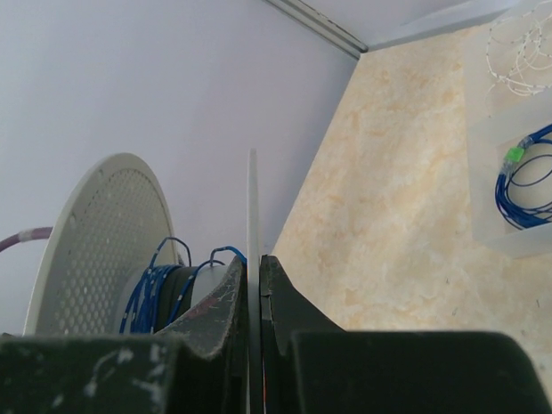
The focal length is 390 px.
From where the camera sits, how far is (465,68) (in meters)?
0.51

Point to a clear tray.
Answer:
(489, 125)

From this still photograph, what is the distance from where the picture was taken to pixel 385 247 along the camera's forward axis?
23.07 inches

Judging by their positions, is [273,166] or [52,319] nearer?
[52,319]

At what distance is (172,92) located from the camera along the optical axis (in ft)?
2.65

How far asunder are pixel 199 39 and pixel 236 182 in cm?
31.8

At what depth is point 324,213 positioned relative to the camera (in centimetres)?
77.4

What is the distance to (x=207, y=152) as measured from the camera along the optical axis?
0.86m

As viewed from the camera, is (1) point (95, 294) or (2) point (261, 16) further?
(2) point (261, 16)

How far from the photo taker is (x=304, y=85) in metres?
0.90

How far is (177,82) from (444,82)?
519 millimetres

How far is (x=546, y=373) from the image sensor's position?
34.6 cm

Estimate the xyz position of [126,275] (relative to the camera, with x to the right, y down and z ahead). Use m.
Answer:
(-0.070, 0.032, 0.179)

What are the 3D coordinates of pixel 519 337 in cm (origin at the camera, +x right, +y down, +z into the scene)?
(23.8, 12.8, 37.6)

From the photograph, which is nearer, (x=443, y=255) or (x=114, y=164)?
(x=114, y=164)

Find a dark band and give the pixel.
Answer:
(170, 289)

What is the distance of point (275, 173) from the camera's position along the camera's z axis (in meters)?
0.92

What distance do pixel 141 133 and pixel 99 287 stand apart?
70.9cm

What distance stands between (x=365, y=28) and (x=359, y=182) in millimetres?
363
